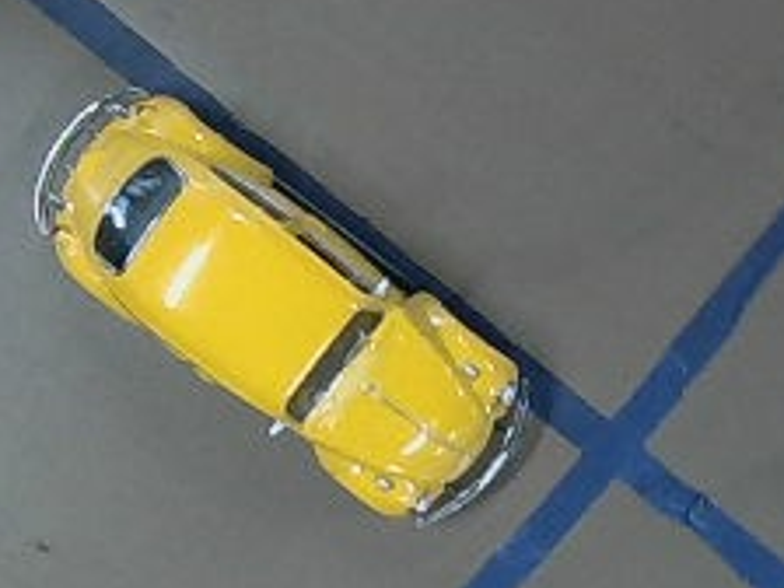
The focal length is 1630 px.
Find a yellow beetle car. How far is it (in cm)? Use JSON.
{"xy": [169, 225], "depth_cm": 35.3}
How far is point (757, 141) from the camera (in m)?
0.379
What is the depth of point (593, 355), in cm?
39.2
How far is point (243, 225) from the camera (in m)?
0.352
